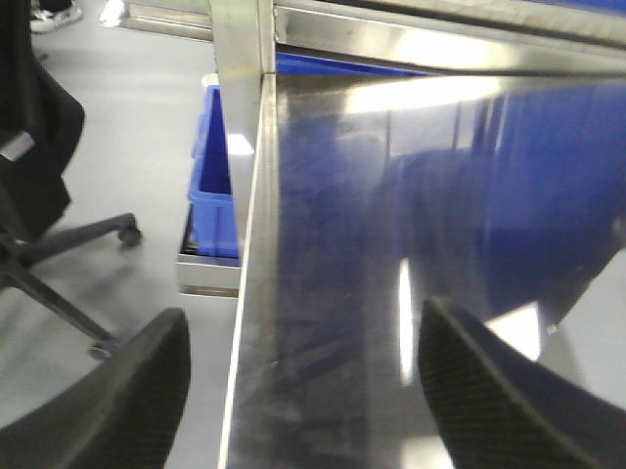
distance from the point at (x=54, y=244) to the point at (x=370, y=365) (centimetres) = 113.2
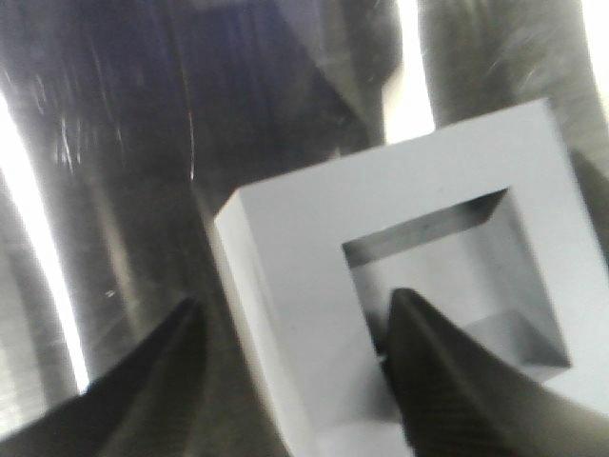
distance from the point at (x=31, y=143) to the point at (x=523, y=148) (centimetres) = 16.8
